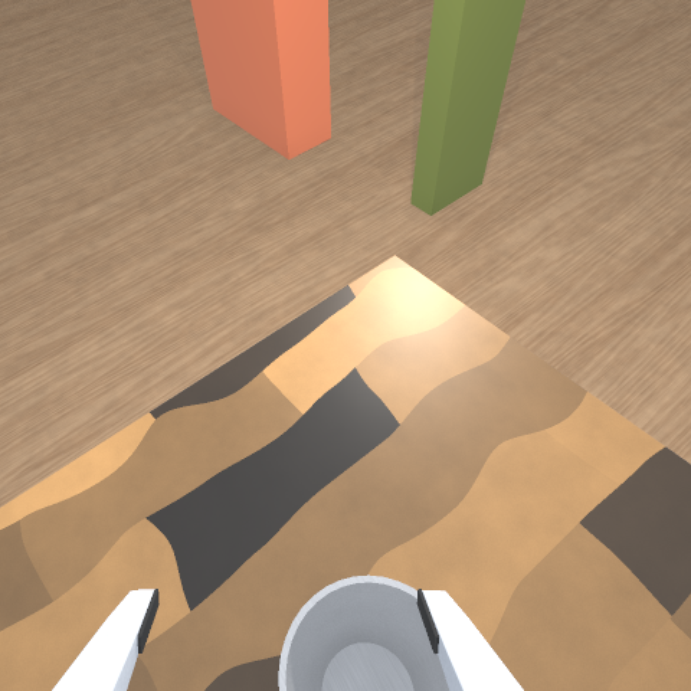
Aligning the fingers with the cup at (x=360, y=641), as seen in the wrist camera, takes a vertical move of 11.1 centimetres down.
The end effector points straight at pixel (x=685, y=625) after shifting 22.1 centimetres to the right and 10.0 centimetres down.
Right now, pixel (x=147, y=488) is 22.5 centimetres from the gripper tips.
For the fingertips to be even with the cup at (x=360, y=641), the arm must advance 10.5 centimetres.
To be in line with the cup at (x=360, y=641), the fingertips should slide 4.1 centimetres to the right.
